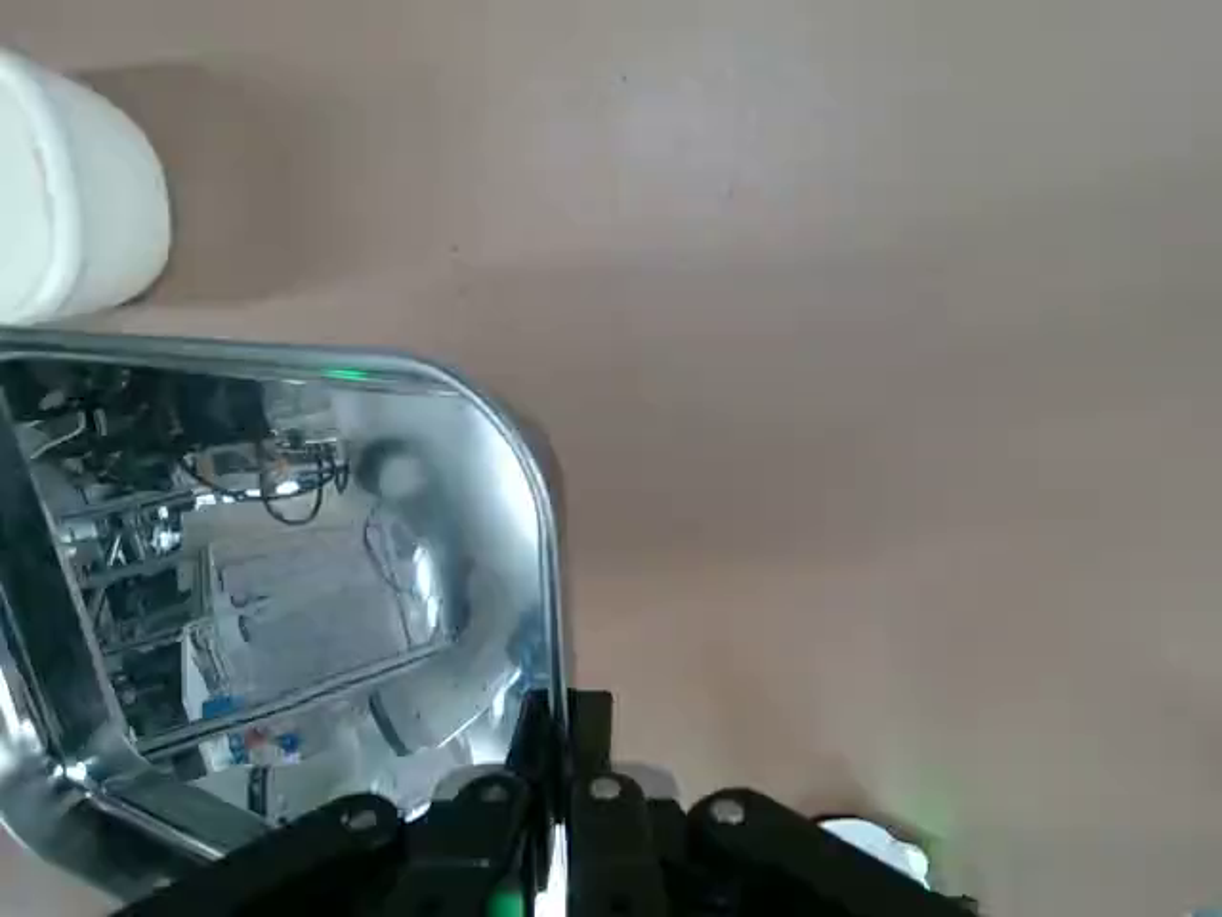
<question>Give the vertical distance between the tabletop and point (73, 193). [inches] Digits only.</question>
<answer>4.8</answer>
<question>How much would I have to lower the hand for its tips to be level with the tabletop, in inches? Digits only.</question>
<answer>15.2</answer>
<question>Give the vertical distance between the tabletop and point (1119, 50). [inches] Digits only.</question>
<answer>0.0</answer>
